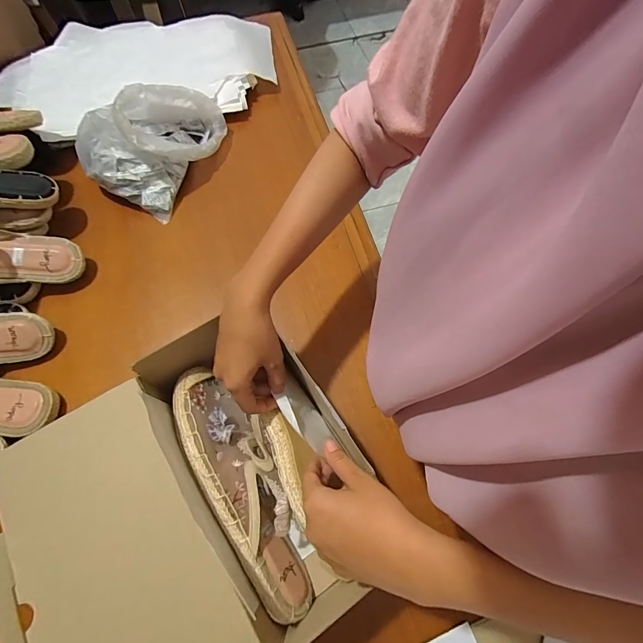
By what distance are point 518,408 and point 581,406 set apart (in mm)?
33

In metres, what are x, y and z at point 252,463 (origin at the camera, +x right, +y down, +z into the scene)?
(-0.072, 0.149, 0.375)

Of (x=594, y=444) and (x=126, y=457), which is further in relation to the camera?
(x=126, y=457)

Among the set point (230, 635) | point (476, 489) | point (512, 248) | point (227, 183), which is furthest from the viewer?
point (227, 183)

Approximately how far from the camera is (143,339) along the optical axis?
1.682ft

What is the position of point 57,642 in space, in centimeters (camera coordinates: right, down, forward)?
(-20.9, 25.3, 28.3)

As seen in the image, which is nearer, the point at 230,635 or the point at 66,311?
the point at 230,635

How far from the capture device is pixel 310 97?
0.739 metres

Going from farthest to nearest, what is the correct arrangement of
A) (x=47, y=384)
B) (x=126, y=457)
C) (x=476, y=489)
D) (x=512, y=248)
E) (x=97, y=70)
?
(x=97, y=70)
(x=47, y=384)
(x=126, y=457)
(x=476, y=489)
(x=512, y=248)

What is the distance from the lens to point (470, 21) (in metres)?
0.195

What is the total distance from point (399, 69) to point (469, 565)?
345mm

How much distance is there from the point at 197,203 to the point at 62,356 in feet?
1.006

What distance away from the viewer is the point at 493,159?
16.7cm

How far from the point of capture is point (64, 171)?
25.26 inches

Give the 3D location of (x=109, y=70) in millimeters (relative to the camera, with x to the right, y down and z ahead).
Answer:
(-450, -533, 759)

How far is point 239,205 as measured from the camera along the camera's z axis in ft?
2.012

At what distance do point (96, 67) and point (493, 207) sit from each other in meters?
0.947

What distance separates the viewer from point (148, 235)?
1.899 ft

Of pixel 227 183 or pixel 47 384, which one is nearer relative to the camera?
pixel 47 384

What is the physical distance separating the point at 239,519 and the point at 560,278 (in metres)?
0.339

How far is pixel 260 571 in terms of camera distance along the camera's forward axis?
0.330m

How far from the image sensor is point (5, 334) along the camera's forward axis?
0.469 metres

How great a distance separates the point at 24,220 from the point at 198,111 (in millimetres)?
331
